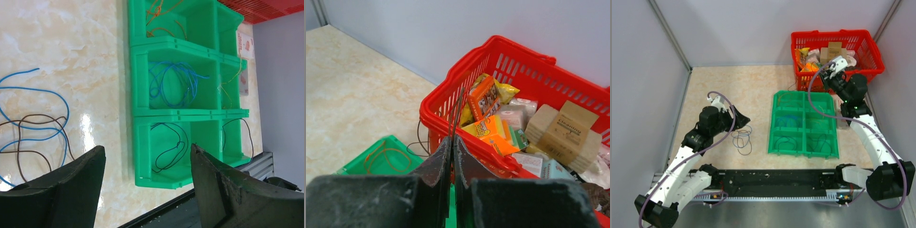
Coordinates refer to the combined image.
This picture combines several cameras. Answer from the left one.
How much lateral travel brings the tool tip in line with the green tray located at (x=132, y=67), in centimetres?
2.5 centimetres left
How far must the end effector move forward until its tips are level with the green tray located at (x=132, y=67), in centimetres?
21.8 centimetres
